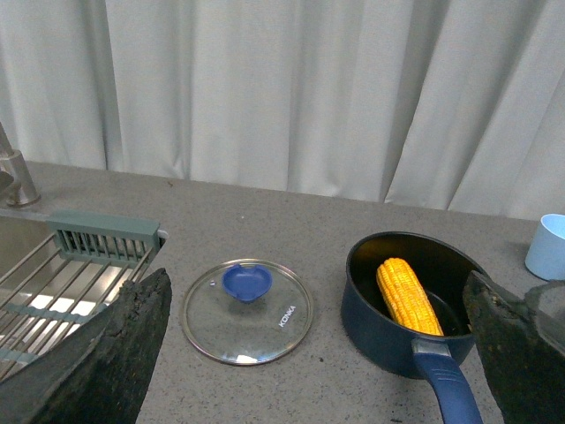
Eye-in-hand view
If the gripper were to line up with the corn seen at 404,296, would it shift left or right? right
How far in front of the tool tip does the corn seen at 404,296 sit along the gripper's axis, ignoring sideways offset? approx. 22.9 centimeters
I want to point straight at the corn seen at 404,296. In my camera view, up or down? down
